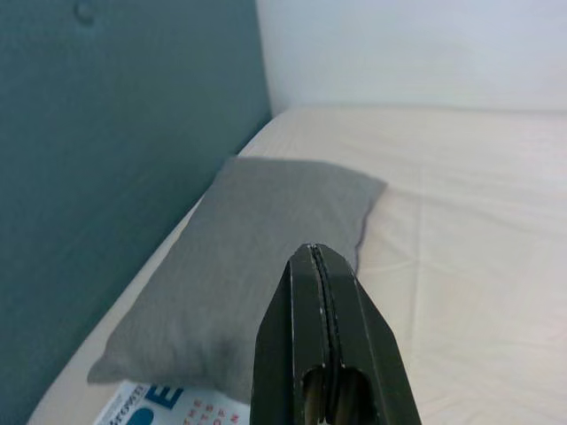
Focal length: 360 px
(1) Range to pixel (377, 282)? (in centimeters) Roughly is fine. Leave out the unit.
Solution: 46
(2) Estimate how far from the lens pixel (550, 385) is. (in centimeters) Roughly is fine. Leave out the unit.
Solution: 34
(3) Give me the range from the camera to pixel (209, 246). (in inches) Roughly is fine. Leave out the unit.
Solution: 16
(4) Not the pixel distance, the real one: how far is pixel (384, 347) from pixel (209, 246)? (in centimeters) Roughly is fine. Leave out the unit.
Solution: 35
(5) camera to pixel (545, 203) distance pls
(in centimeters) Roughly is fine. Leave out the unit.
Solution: 54
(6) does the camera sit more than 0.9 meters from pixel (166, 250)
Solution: nope
